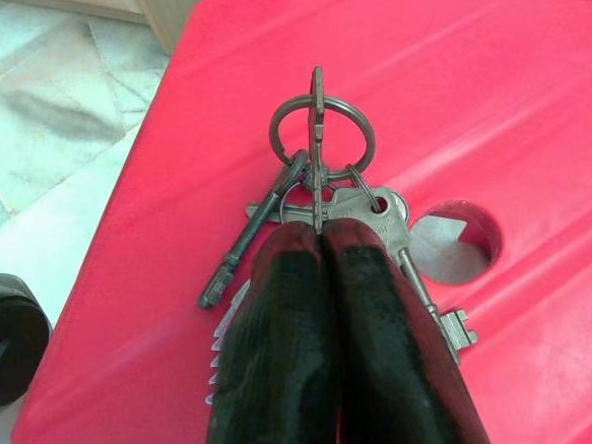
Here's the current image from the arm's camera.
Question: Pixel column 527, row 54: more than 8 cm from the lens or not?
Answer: yep

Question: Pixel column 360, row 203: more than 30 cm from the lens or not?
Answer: nope

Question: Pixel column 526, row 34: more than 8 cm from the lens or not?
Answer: yep

